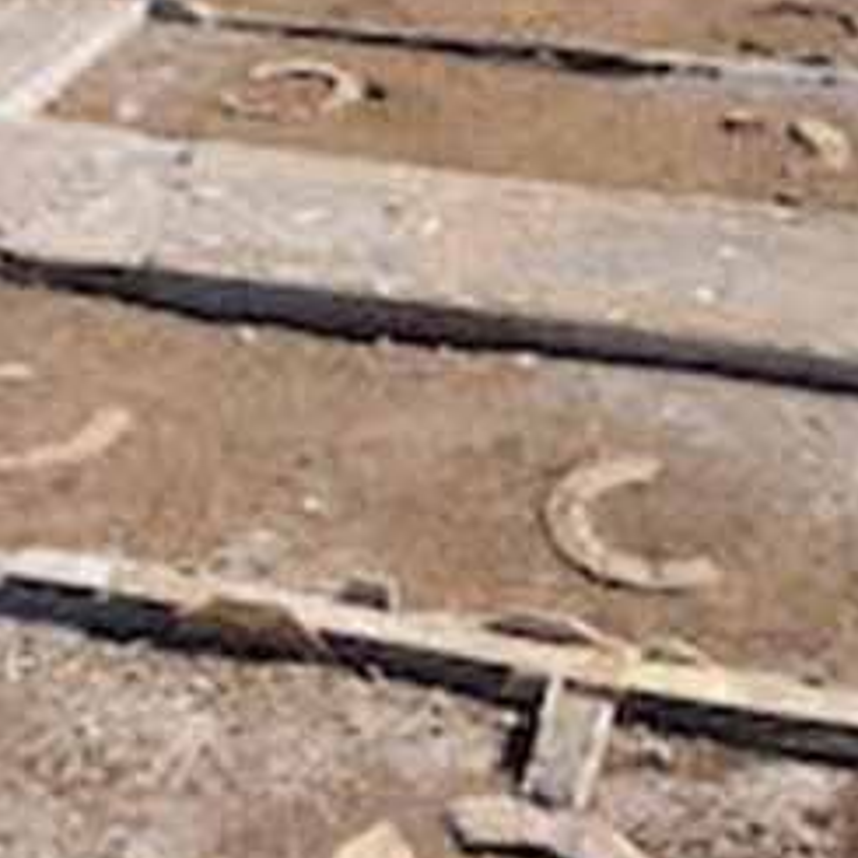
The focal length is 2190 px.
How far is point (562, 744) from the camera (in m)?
4.59
